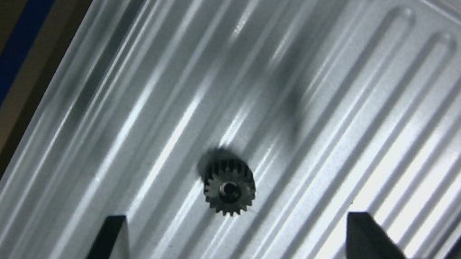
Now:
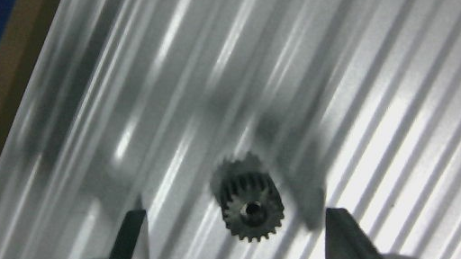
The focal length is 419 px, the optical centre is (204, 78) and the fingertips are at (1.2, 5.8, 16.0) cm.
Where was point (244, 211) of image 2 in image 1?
[222, 188]
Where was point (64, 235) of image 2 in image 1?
[73, 191]
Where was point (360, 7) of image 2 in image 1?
[338, 31]
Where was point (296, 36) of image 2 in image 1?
[282, 49]
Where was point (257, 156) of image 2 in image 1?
[238, 145]
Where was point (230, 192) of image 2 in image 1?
[212, 171]
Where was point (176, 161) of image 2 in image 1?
[172, 141]
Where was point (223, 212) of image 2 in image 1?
[205, 188]
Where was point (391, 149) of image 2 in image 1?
[355, 154]
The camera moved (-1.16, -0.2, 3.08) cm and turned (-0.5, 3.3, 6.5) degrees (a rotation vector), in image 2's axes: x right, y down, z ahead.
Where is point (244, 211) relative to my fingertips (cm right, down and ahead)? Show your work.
Match in image 1: (222, 188)
Lens distortion: small
With the camera's turn undone = (222, 188) rotated by (0.5, -3.3, -6.5) degrees = (210, 183)
Disparity in x = 210 - 244 = -34 px
Pixels from centre = 210 - 204 = 6 px
Depth = (focal length * move right - pixels from centre * move ahead) / disparity = (419 * (-1.16) - 6 * 3.08) / (-34) = (-486.04 - 18.48) / (-34) = -504.52 / (-34) = 14.8 cm
Right of the camera = (x - centre x) * depth / focal length = (244 - 204) * 14.8 / 419 = 1.4 cm
Down from the camera = (y - centre y) * depth / focal length = (211 - 78) * 14.8 / 419 = 4.7 cm
Offset = (right, down, depth) - fingertips = (1.4, 4.7, 14.8) - (1.2, 5.8, 16.0) = (0.2, -1.1, -1.2) cm
Between the fingers? maybe
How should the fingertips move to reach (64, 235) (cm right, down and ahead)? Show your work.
Match in image 1: (73, 191)
Lens distortion: small
With the camera's turn undone = (73, 191) rotated by (0.5, -3.3, -6.5) degrees = (60, 205)
Disparity in y = 205 - 235 = -30 px
Pixels from centre = 205 - 78 = 127 px
Depth = (focal length * move down - pixels from centre * move ahead) / disparity = (419 * (-0.2) - 127 * 3.08) / (-30) = (-83.8 - 391.16) / (-30) = -474.96 / (-30) = 15.8 cm
Right of the camera = (x - centre x) * depth / focal length = (64 - 204) * 15.8 / 419 = -5.3 cm
Down from the camera = (y - centre y) * depth / focal length = (235 - 78) * 15.8 / 419 = 5.9 cm
Offset = (right, down, depth) - fingertips = (-5.3, 5.9, 15.8) - (1.2, 5.8, 16.0) = (-6.5, 0.1, -0.2) cm
Between the fingers? no
